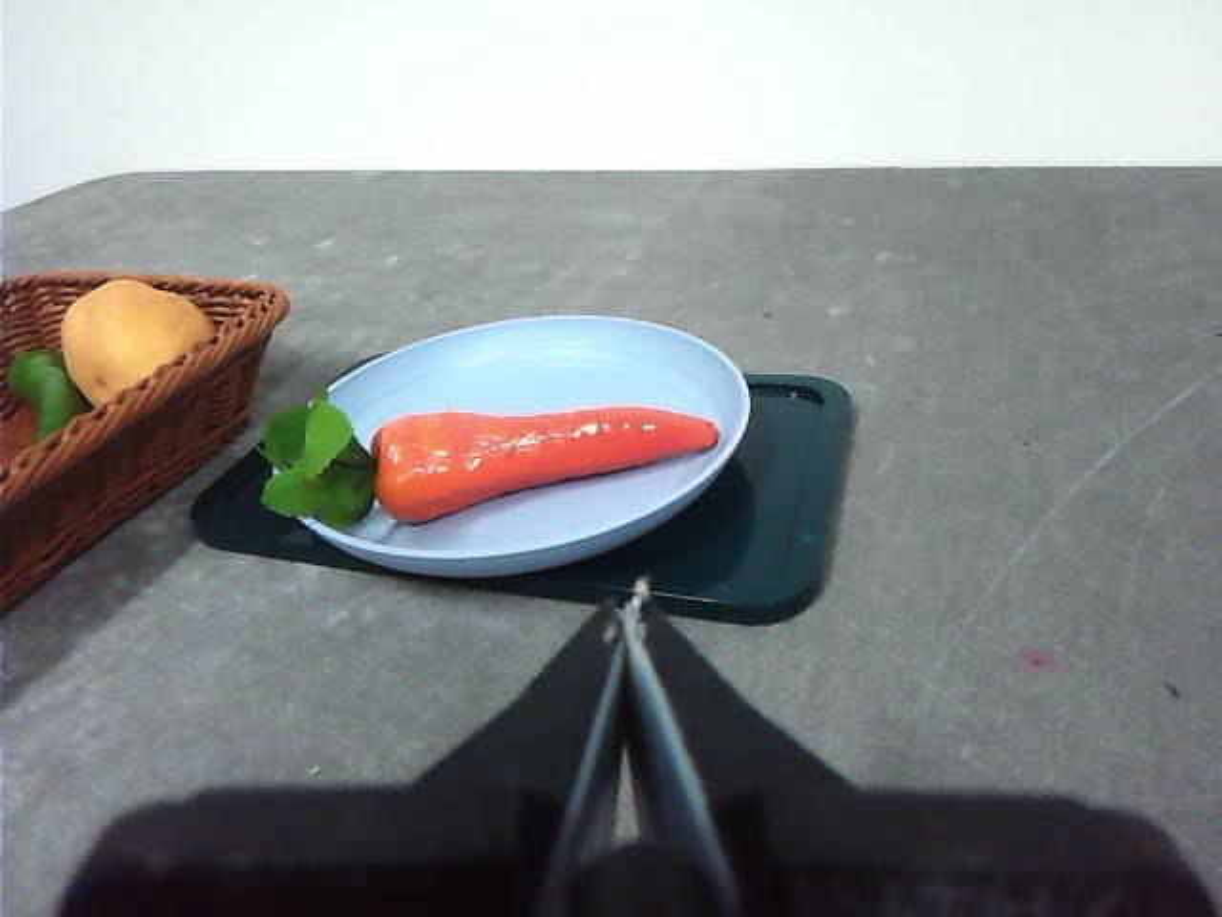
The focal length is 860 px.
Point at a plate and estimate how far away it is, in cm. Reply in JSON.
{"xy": [554, 362], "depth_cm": 43.6}
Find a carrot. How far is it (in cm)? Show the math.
Position in the image: (447, 459)
Edge pixels: (374, 479), (653, 407)
Span in pixels = sqrt((653 - 374)^2 + (479 - 407)^2) = 288 px
True span ≈ 11.6 cm
Depth = focal length * true span / span in pixels = 860 * 11.6 / 288 = 34.6 cm
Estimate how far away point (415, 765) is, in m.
0.260
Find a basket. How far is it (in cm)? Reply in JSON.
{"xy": [69, 486], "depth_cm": 33.2}
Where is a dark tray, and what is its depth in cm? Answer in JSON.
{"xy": [739, 558], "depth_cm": 31.6}
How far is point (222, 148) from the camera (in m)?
0.883
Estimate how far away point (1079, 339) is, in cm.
43.6
